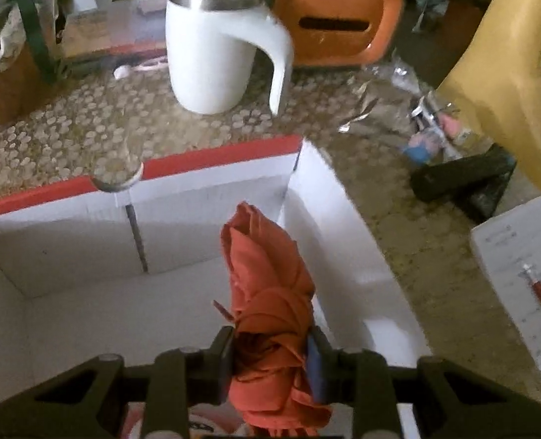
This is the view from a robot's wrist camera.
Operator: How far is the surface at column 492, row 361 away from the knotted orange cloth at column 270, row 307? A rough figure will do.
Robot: It comes to 9 inches.
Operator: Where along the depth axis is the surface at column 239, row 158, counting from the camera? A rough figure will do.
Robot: It's 8 inches away.
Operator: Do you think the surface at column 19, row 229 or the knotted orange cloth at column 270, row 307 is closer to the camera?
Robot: The knotted orange cloth at column 270, row 307 is nearer.
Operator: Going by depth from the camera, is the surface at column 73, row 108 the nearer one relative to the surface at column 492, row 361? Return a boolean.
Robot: false
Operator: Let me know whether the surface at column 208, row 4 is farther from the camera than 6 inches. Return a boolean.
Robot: true
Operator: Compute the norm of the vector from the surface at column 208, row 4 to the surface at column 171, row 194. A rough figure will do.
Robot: Estimated: 7 inches.
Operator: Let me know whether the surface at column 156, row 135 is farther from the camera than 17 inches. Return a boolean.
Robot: false
